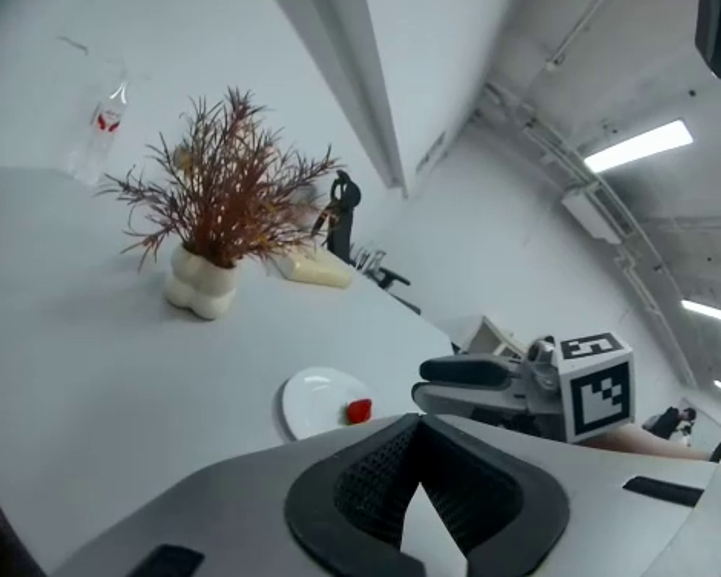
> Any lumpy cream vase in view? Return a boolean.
True
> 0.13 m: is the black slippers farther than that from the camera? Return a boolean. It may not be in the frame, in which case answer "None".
None
